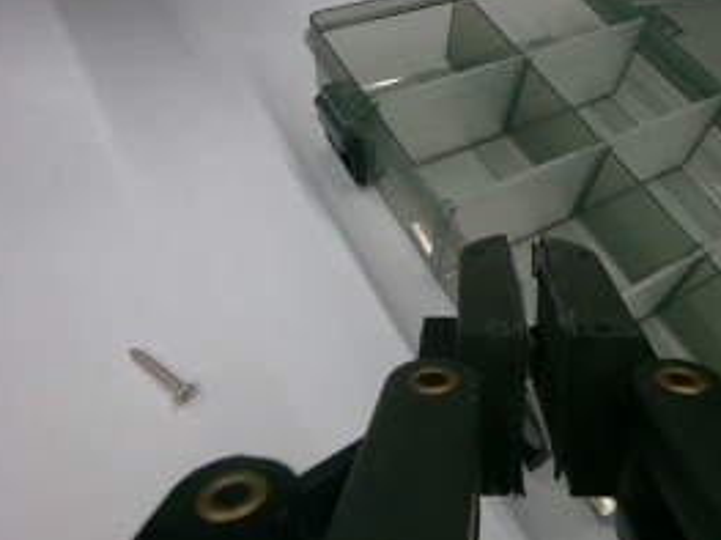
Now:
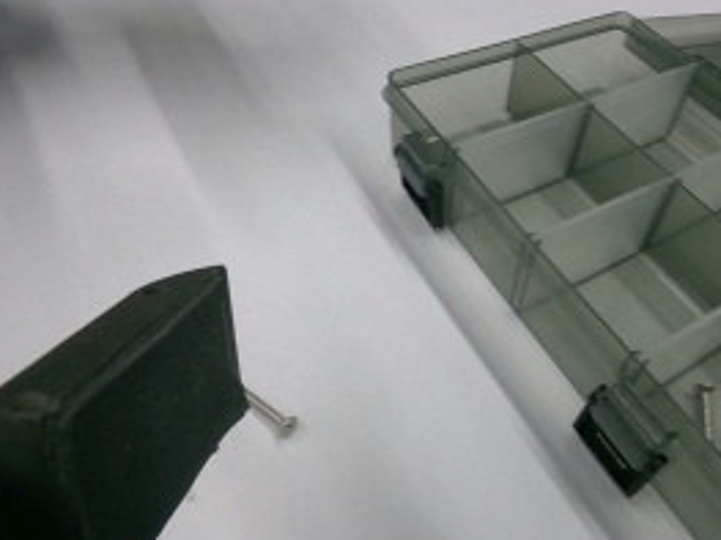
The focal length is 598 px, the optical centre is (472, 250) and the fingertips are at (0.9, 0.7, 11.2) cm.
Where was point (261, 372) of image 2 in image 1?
[162, 335]
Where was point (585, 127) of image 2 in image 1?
[521, 83]
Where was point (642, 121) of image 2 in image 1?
[582, 79]
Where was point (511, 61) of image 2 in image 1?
[450, 5]
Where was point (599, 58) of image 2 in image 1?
[549, 5]
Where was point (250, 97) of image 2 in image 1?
[173, 28]
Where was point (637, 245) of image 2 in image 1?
[568, 210]
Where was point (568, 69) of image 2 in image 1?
[515, 16]
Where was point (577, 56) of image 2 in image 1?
[524, 2]
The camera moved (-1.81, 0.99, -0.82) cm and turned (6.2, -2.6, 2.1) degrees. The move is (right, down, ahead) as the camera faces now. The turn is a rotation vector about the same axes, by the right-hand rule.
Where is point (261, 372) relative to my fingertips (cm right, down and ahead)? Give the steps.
Match in image 1: (162, 335)
Lens distortion: small
Without the rotation = (162, 335) rotated by (-6.2, 2.6, -2.1) degrees = (194, 411)
Parallax in x = 194 - 261 = -67 px
Pixels from centre = 194 - 472 = -278 px
Depth = (focal length × move right - pixels from centre × move ahead) / parallax = (598 × (-1.81) - (-278) × (-0.82)) / (-67) = (-1082.38 - 227.96) / (-67) = -1310.34 / (-67) = 19.6 cm
Right of the camera = (x - centre x) × depth / focal length = (261 - 472) × 19.6 / 598 = -6.9 cm
Down from the camera = (y - centre y) × depth / focal length = (372 - 250) × 19.6 / 598 = 4.0 cm
Offset = (right, down, depth) - fingertips = (-6.9, 4.0, 19.6) - (0.9, 0.7, 11.2) = (-7.8, 3.3, 8.4) cm
Between the fingers? no
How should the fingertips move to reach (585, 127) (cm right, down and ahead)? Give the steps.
Match in image 1: (521, 83)
Lens distortion: small
Without the rotation = (521, 83) rotated by (-6.2, 2.6, -2.1) degrees = (542, 148)
Parallax in x = 542 - 585 = -43 px
Pixels from centre = 542 - 472 = 70 px
Depth = (focal length × move right - pixels from centre × move ahead) / parallax = (598 × (-1.81) - 70 × (-0.82)) / (-43) = (-1082.38 - (-57.4)) / (-43) = -1024.98 / (-43) = 23.8 cm
Right of the camera = (x - centre x) × depth / focal length = (585 - 472) × 23.8 / 598 = 4.5 cm
Down from the camera = (y - centre y) × depth / focal length = (127 - 250) × 23.8 / 598 = -4.9 cm
Offset = (right, down, depth) - fingertips = (4.5, -4.9, 23.8) - (0.9, 0.7, 11.2) = (3.6, -5.6, 12.6) cm
Between the fingers? no
